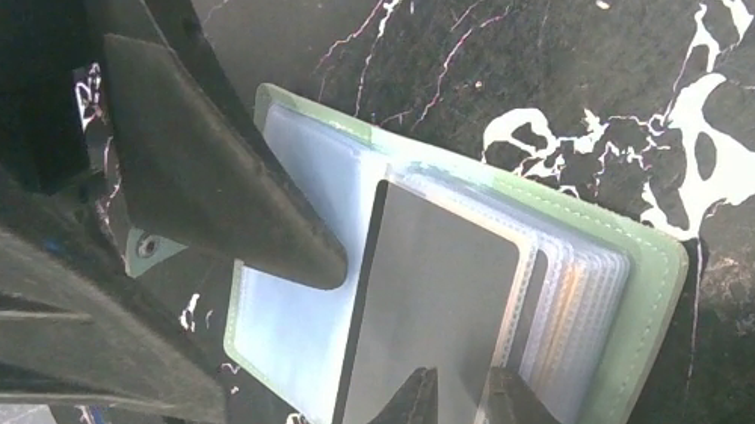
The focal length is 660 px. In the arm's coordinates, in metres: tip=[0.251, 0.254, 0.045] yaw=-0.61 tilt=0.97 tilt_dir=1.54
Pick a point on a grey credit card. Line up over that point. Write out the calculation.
Grey credit card: pixel (440, 266)
Where the gripper would land: (536, 357)
Gap right in the image ≈ -0.014 m
Gap up in the image ≈ 0.025 m
Image right, in the arm's axes = (cos(yaw), sin(yaw)) = (cos(-0.61), sin(-0.61)) = (0.820, -0.573)
Image up, in the arm's axes = (-sin(yaw), cos(yaw)) = (0.573, 0.820)
Move = gap right * image right + gap up * image up = -0.014 * (0.820, -0.573) + 0.025 * (0.573, 0.820) = (0.003, 0.029) m
New position = tip + move = (0.251, 0.254) + (0.003, 0.029) = (0.254, 0.283) m
Length of the move = sqrt(0.003^2 + 0.029^2) = 0.029 m
Lined up already (within 0.02 m)? 0.029 >= 0.02, so no
